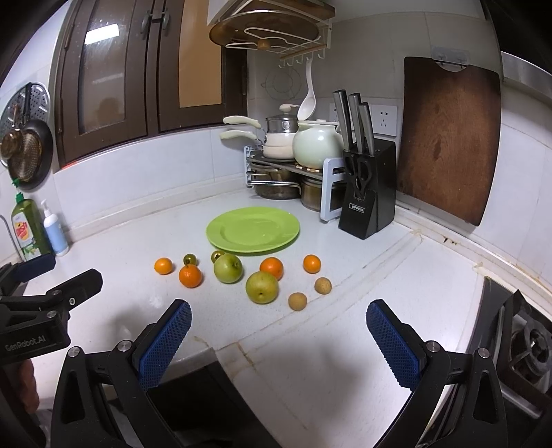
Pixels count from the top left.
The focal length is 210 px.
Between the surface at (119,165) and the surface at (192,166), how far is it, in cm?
Estimated: 26.4 centimetres.
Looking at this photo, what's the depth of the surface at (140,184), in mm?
It's roughly 583 millimetres from the lens.
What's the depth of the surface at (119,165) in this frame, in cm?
It's about 50.9 centimetres away.
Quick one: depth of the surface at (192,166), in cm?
Roughly 67.1 centimetres from the viewpoint.
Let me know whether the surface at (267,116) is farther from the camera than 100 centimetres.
No
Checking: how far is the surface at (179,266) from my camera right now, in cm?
The surface at (179,266) sits about 39.3 centimetres away.
